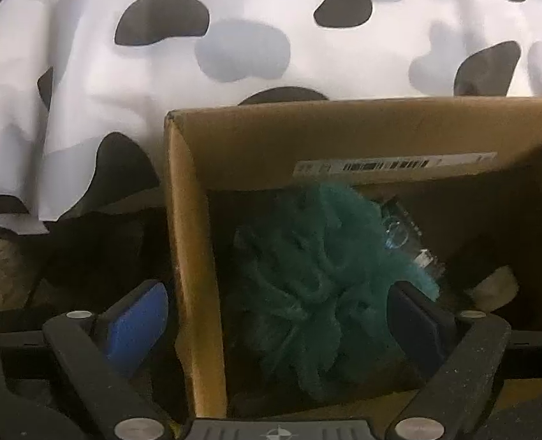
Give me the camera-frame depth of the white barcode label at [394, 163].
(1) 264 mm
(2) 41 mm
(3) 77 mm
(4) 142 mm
1
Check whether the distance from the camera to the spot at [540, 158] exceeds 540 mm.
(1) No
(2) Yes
1
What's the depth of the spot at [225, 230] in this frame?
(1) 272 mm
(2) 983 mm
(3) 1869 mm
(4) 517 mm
1
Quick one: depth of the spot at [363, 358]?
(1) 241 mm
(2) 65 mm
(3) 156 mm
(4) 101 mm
1
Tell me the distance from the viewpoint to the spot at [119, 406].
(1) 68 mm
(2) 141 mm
1
